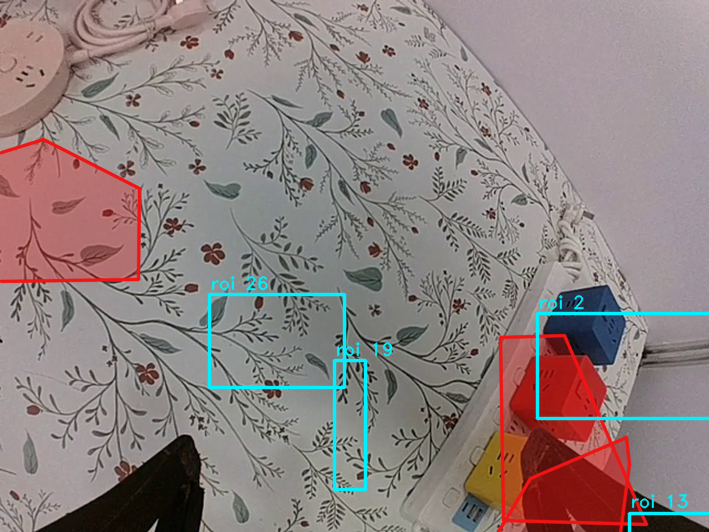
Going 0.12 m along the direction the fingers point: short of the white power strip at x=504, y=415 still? yep
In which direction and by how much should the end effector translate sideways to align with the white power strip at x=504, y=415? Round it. Seen from the wrist camera, the white power strip at x=504, y=415 is offset from the fingertips by 0.13 m right.
